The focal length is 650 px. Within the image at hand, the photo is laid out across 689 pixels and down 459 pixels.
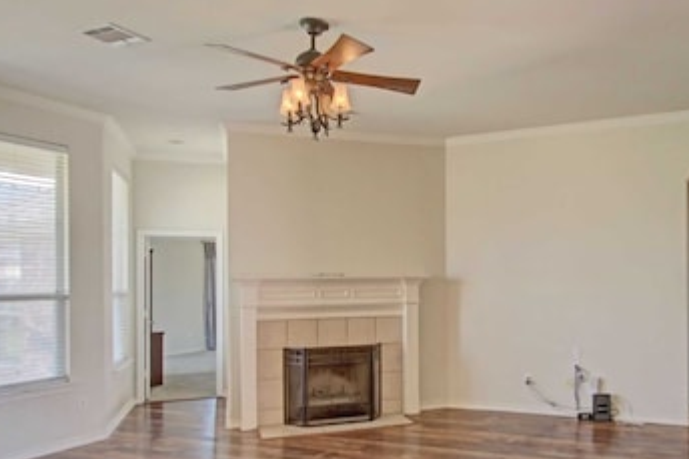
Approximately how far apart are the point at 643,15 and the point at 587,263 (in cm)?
312

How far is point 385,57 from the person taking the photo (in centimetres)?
461

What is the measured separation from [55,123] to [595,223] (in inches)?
197

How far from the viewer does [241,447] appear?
5.64 m

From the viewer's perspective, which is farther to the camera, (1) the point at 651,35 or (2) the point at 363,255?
(2) the point at 363,255

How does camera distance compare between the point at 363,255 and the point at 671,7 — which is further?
the point at 363,255

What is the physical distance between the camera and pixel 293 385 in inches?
254

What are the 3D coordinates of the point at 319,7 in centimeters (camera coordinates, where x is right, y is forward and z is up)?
(-11, 382, 123)

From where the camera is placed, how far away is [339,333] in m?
6.60

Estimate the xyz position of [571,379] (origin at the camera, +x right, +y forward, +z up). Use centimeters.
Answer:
(232, 625, -153)

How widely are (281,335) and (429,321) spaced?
1637 millimetres

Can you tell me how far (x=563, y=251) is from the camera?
6401mm

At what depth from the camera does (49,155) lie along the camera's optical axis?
6175 millimetres

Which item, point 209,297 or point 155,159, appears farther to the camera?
point 209,297

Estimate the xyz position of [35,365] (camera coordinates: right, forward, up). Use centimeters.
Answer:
(-252, 587, -116)

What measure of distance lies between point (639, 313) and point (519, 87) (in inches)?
101

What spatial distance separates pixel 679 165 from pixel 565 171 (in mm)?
1114

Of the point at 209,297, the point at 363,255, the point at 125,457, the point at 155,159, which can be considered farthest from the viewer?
the point at 209,297

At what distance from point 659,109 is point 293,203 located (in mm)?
3669

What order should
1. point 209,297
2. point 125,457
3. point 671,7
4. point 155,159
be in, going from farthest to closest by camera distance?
point 209,297 > point 155,159 > point 125,457 > point 671,7

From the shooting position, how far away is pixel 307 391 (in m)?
6.41

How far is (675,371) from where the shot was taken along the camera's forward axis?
5.69 metres

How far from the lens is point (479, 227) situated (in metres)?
6.96
